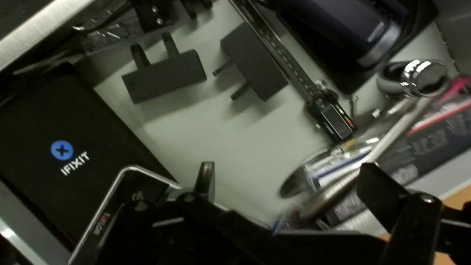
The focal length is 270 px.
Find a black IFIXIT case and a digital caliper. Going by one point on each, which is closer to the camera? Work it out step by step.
Black IFIXIT case: pixel (55, 121), depth ≈ 27.4 cm
Digital caliper: pixel (333, 121), depth ≈ 30.2 cm
Compare the depths: 27.4 < 30.2
Answer: black IFIXIT case
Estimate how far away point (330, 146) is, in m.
0.324
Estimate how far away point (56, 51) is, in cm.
28.5
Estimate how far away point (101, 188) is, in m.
0.294
